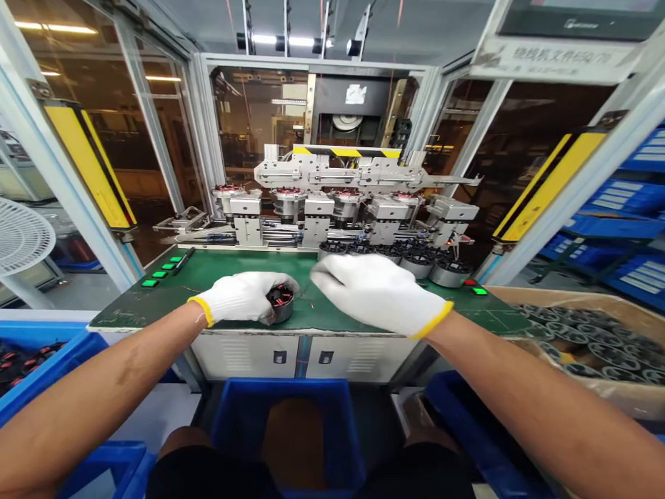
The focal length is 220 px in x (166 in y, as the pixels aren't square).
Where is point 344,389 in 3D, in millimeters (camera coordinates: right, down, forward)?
(43, 741, 908)

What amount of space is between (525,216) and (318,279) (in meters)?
0.48

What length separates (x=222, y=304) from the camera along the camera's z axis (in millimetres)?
248

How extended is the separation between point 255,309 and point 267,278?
0.06 m

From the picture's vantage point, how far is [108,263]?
43.7cm

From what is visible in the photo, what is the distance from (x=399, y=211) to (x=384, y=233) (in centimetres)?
7.1

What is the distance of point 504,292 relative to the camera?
633 mm

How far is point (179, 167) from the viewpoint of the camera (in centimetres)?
262.9

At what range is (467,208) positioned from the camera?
0.52 meters

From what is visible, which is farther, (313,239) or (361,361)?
(361,361)

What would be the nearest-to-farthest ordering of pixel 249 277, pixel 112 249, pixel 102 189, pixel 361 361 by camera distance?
pixel 249 277 < pixel 102 189 < pixel 112 249 < pixel 361 361

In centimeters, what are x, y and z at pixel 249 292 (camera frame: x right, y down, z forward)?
(-10.3, 7.0, 26.4)

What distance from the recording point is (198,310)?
22.6cm

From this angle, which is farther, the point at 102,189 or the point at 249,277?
the point at 102,189

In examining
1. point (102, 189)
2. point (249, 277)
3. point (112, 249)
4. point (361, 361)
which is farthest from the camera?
point (361, 361)

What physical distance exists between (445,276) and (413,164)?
0.46 metres

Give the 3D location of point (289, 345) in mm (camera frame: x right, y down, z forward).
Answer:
(-147, 427, 738)

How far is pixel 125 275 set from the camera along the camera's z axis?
0.46 m

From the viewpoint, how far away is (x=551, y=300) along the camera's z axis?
2.136ft

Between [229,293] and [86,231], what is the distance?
40.1 cm

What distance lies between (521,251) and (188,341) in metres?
0.67

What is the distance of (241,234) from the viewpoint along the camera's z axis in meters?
0.49
